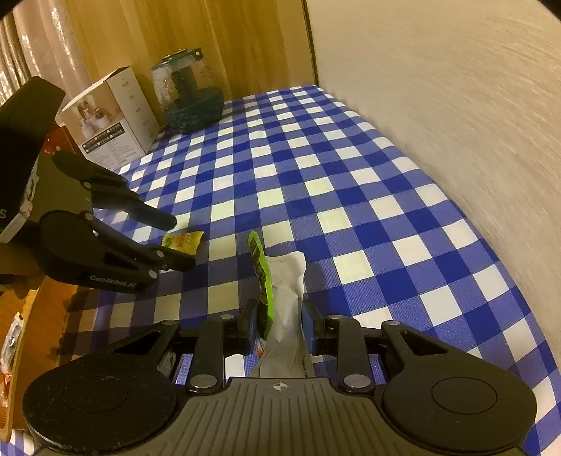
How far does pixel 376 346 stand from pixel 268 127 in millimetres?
403

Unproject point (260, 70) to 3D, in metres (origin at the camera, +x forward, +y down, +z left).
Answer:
(0.501, -0.391, 0.044)

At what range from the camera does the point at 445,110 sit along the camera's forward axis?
0.197m

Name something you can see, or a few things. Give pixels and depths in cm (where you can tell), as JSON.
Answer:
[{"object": "green-edged snack pouch", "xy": [281, 291], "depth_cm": 14.3}, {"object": "glass jar", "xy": [188, 95]}, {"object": "white box", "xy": [112, 116], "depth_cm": 37.5}]

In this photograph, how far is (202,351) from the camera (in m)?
0.070

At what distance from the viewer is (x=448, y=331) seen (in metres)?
0.153

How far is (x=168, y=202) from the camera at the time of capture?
1.064ft

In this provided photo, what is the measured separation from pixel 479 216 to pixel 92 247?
313 millimetres

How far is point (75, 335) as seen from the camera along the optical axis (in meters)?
0.208

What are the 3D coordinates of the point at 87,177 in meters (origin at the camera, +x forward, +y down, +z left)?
(0.167, -0.053, 0.157)

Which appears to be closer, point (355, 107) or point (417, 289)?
point (417, 289)

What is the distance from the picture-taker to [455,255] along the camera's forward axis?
0.623 feet

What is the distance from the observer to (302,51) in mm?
478

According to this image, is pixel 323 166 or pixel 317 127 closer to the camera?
pixel 323 166

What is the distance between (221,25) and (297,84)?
230mm

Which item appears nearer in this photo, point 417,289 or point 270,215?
point 417,289

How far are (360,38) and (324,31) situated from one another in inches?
5.95

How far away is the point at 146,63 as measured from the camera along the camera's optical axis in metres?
0.422
